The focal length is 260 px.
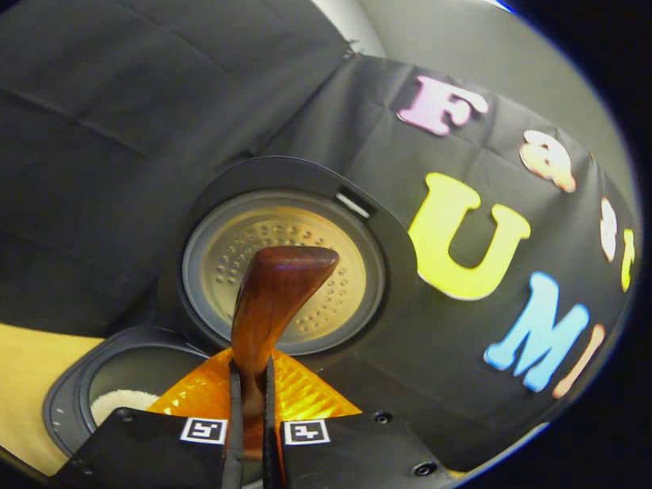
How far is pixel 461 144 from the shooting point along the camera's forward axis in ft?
2.499

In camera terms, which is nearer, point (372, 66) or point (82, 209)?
point (82, 209)

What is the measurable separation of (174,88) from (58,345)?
87.4 cm

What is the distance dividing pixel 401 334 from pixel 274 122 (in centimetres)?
93.1

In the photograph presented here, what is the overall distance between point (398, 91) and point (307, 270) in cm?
112.9

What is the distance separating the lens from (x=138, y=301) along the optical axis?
0.755 meters

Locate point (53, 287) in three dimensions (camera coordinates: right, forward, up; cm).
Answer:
(-83.9, 45.1, -17.0)

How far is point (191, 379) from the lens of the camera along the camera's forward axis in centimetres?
8.8

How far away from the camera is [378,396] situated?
59.1 centimetres

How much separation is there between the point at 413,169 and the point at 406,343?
1.889 ft

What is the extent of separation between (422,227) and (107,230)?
0.929m

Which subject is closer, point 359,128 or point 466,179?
point 466,179

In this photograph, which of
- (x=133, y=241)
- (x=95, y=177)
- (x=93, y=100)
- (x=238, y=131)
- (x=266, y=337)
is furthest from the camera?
(x=238, y=131)

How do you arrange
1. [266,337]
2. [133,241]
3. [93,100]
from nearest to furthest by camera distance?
[266,337] → [93,100] → [133,241]

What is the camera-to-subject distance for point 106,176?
501mm

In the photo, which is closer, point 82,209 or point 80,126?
point 80,126

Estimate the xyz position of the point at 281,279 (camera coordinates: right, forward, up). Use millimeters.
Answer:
(-15, 85, -14)

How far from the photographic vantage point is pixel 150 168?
608 millimetres

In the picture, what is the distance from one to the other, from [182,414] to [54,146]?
769 mm

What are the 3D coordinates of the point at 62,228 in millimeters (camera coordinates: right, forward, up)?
(-730, 435, 53)

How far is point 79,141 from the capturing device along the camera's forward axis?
38.4 cm

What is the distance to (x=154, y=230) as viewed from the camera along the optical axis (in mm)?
705

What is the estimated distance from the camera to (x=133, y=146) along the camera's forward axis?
1.733ft
